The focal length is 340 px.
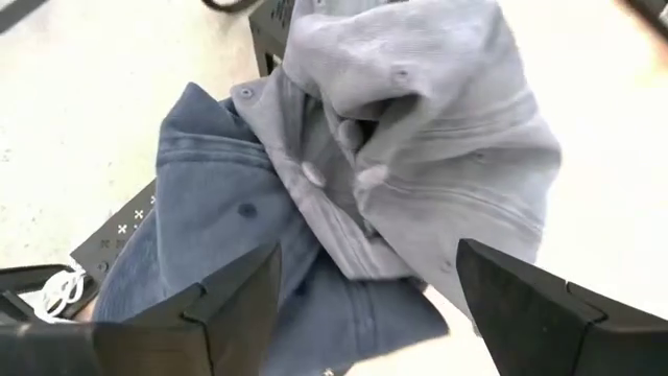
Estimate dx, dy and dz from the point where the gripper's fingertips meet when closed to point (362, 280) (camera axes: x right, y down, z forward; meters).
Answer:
(0.004, 0.028, 0.068)

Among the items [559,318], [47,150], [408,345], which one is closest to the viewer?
[559,318]

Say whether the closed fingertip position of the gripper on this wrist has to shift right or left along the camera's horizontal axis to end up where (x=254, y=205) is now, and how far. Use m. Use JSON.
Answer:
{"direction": "left", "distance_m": 0.051}

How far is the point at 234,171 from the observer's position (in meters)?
0.162

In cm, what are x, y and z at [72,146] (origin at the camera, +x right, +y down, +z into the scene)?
(-90.8, -15.4, 114.9)

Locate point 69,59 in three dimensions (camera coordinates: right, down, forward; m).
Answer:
(-0.949, -0.470, 1.186)

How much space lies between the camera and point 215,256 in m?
0.159

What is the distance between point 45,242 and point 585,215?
4.774ft

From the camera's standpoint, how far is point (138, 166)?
46.01 inches

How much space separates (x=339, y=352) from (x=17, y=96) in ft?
5.000

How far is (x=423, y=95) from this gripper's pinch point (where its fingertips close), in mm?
69

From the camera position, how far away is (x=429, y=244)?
0.165 m

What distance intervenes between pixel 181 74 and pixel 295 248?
1.274 metres

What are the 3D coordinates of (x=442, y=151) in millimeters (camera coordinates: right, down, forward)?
(49, -18, 156)

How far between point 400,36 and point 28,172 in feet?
4.731

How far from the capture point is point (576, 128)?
1.563ft

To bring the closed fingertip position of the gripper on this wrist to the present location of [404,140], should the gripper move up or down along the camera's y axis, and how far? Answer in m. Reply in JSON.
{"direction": "up", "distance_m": 0.042}

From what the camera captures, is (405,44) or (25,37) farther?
(25,37)

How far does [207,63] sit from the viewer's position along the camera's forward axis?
1.247 meters

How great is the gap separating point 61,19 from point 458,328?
5.222ft

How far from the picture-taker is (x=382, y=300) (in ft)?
0.581

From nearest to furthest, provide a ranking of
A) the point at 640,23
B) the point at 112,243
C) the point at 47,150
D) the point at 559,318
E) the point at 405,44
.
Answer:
the point at 559,318 < the point at 405,44 < the point at 112,243 < the point at 640,23 < the point at 47,150

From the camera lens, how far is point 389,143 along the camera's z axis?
0.506 feet

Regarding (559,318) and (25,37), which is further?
(25,37)

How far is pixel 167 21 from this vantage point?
1248 millimetres

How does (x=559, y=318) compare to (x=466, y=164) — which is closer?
(x=559, y=318)

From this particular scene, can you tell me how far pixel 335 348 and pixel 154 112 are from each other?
1270 millimetres
